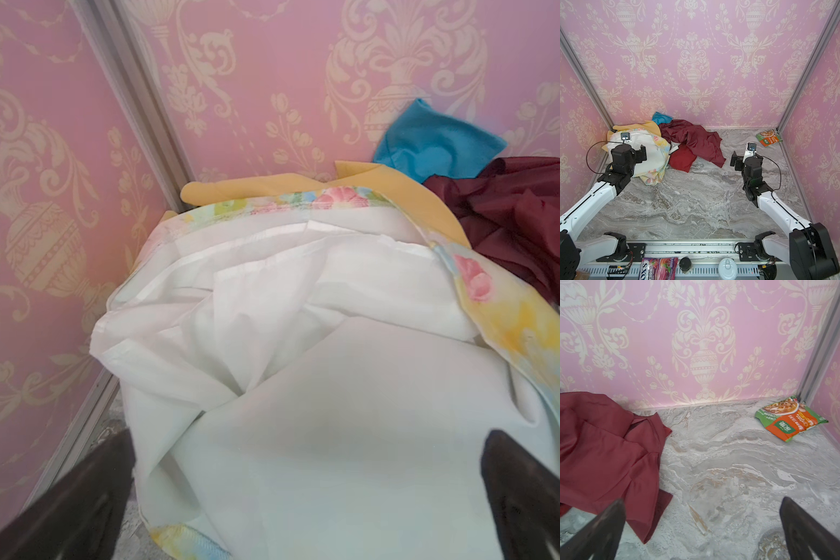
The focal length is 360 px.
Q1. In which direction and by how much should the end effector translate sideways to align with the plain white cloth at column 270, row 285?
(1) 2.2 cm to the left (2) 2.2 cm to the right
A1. 1

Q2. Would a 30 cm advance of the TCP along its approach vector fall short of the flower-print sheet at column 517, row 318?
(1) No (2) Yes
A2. 1

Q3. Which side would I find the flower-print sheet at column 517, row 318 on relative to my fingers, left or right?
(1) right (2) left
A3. 1

